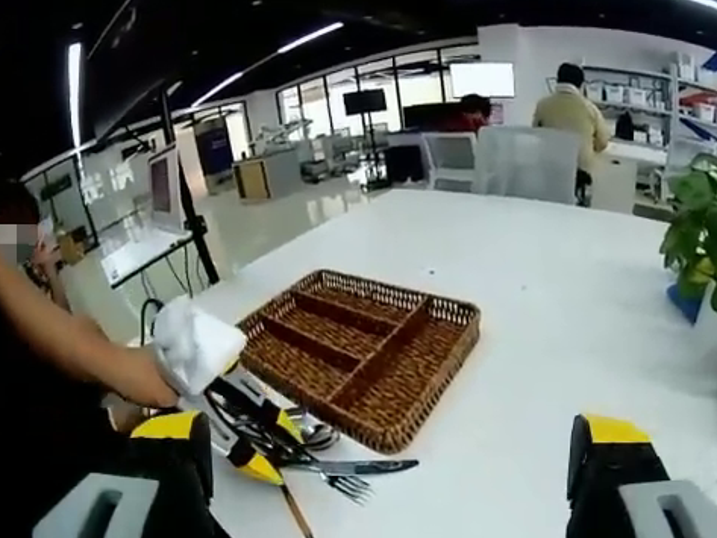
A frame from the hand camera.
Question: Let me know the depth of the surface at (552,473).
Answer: It's roughly 9.6 inches from the lens.

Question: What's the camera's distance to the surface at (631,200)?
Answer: 78.1 inches from the camera.

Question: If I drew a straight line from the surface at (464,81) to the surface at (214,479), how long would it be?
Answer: Just about 134.7 inches.

